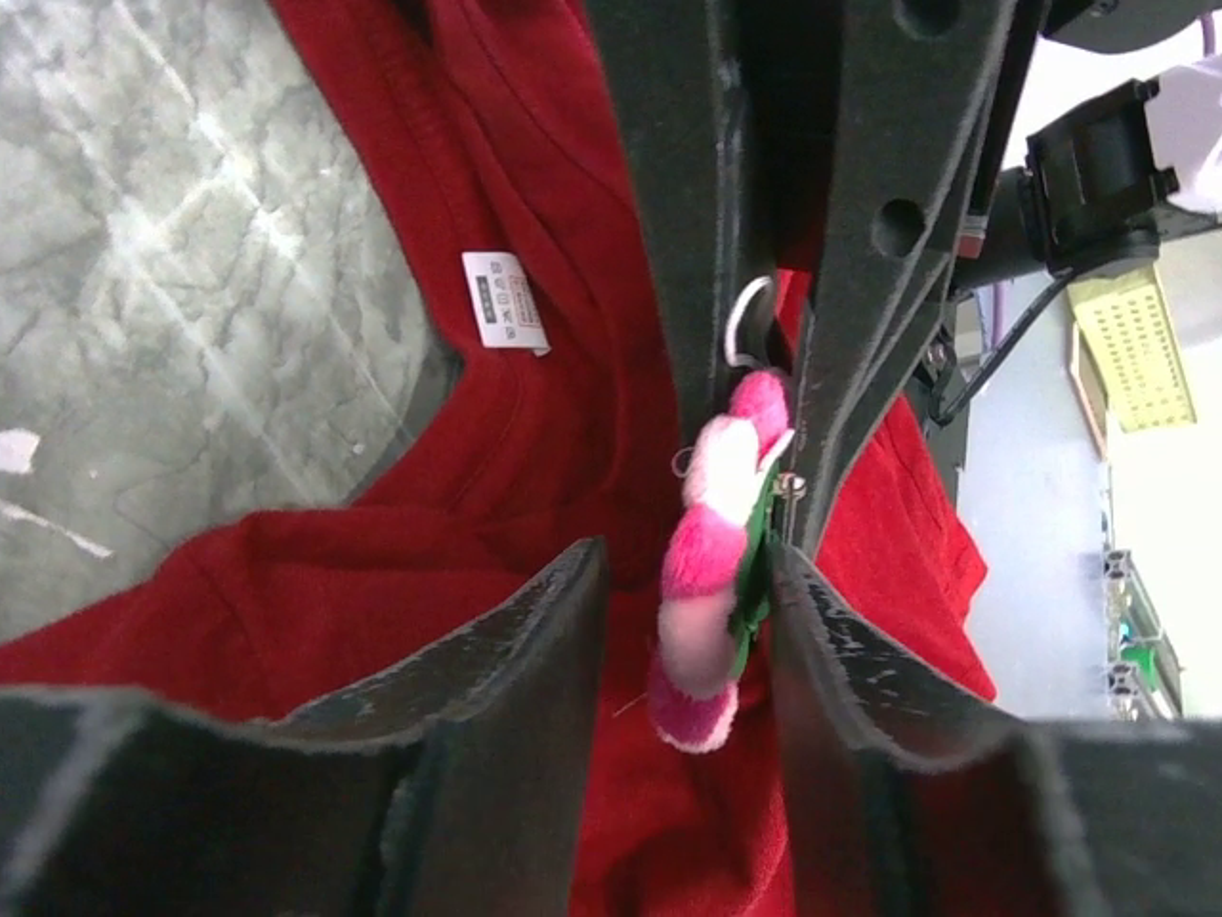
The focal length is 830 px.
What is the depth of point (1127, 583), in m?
0.811
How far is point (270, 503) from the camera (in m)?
0.164
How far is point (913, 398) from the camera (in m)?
0.443
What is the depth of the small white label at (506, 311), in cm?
21.6
